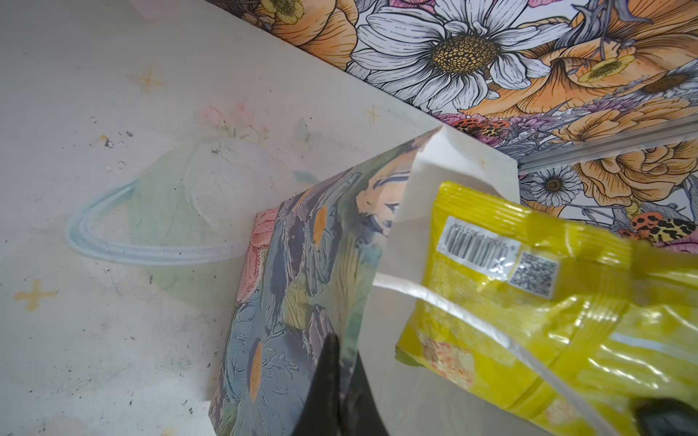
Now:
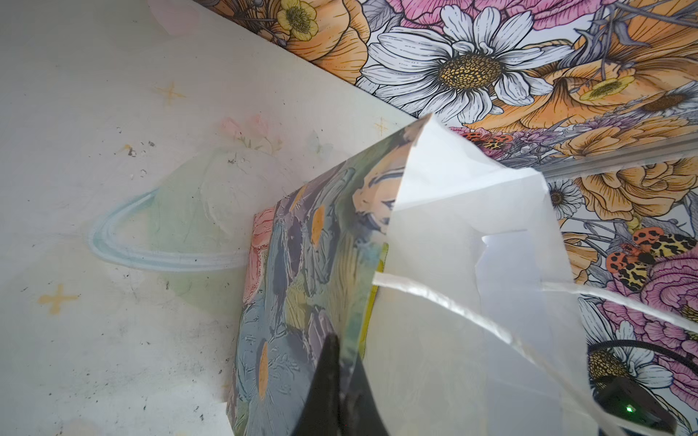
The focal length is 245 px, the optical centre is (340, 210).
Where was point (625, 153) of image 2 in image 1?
[625, 137]
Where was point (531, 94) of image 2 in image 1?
[528, 76]
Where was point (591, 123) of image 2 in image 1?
[590, 106]
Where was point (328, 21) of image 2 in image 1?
[314, 2]
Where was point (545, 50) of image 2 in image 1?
[542, 28]
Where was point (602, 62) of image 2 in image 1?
[601, 41]
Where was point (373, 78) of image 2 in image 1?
[364, 63]
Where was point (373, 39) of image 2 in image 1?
[362, 21]
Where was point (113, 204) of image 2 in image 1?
[90, 197]
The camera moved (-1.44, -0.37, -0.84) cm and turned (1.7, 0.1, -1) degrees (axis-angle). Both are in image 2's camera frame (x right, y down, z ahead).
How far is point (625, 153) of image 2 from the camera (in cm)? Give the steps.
Same point in image 1: (625, 137)
Lens distortion: small
Without the rotation = (625, 137) rotated by (-1.7, -0.1, 1) degrees = (623, 150)
Disparity in y = 150 - 153 = -3 px, too small to triangulate
Depth by eye ≈ 63.5 cm
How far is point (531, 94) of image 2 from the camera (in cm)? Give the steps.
Same point in image 1: (528, 76)
Lens distortion: small, but non-square pixels can throw off triangulation
Depth by eye ≈ 45.6 cm
